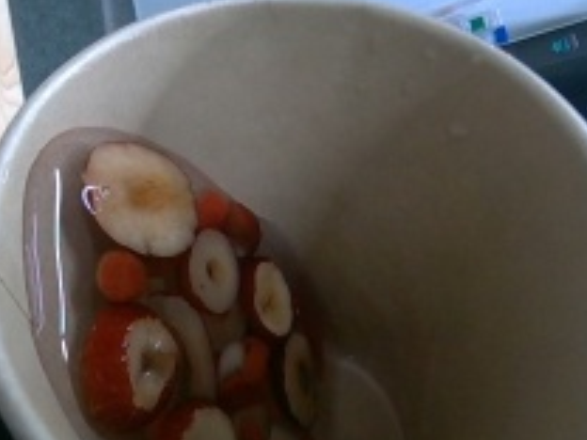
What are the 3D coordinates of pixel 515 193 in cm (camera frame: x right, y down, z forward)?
(3.2, -0.4, 9.3)

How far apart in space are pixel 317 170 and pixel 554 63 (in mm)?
1699

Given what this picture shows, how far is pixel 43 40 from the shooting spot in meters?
1.40

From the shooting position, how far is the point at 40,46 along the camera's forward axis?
138.7cm

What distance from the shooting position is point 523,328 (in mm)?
91

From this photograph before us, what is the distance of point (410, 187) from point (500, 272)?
0.074 feet

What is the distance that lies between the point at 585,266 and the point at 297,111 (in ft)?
0.17

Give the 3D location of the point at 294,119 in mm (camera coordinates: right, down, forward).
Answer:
(0, -18, 112)

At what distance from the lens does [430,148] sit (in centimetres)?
10.3

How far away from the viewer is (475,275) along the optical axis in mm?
100

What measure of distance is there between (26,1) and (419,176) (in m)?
1.50

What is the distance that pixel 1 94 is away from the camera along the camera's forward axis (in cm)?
46.2

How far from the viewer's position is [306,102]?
0.11 m

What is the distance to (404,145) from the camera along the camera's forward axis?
0.11m

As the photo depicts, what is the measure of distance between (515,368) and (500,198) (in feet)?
0.08

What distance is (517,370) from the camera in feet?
0.30

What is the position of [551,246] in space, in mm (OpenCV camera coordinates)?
(35, 4, 88)
